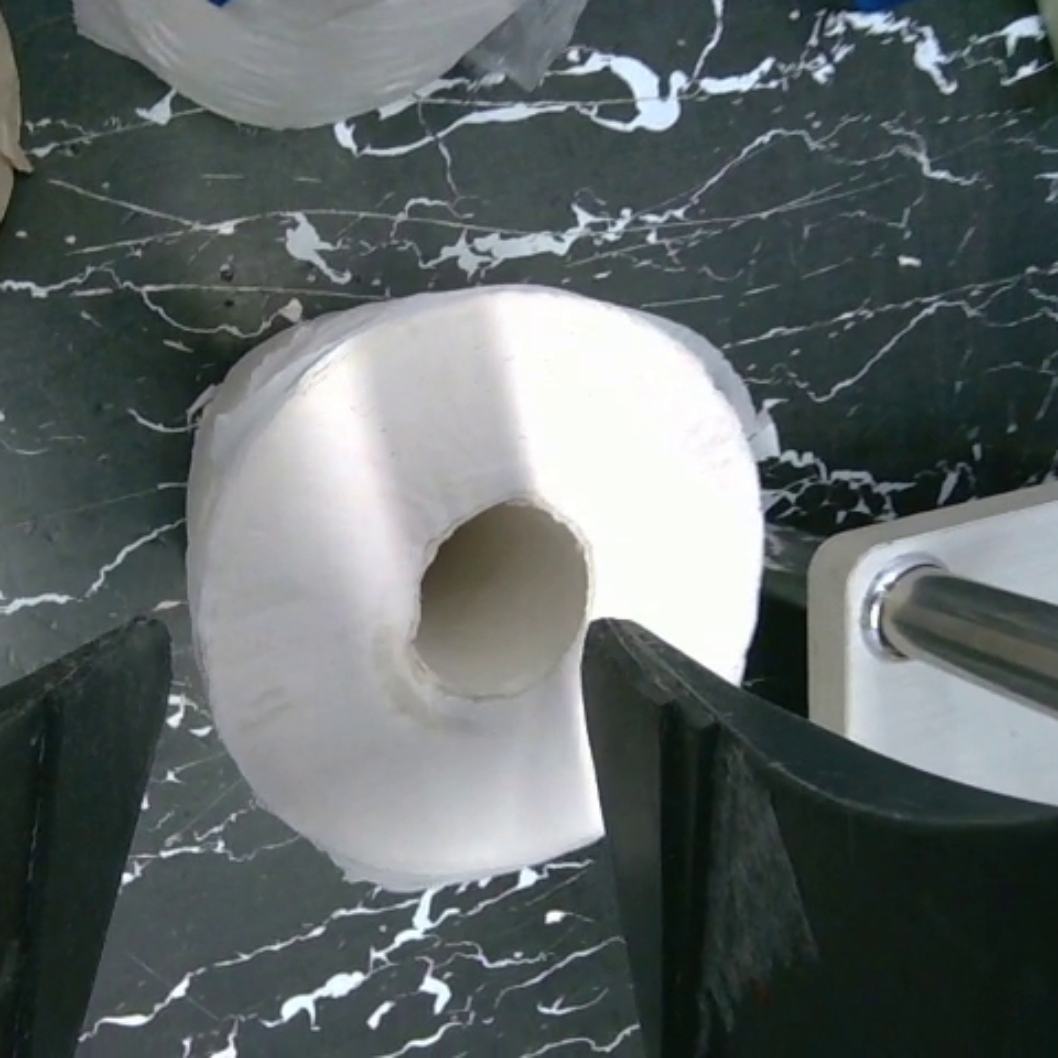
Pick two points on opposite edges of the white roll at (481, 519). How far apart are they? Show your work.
True span ~ 10.9 cm
Edge pixels: (481, 289), (481, 876)
Span in pixels = 876 - 289 = 587 px
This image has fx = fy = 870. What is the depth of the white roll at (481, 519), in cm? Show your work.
Distance = focal length * true span / span in pixels = 870 * 10.9 / 587 = 16.2 cm
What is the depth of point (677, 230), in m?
0.260
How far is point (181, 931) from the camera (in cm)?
26.3
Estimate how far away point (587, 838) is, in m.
0.173
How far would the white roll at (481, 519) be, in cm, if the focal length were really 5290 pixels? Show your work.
Distance = focal length * true span / span in pixels = 5290 * 10.9 / 587 = 98.2 cm
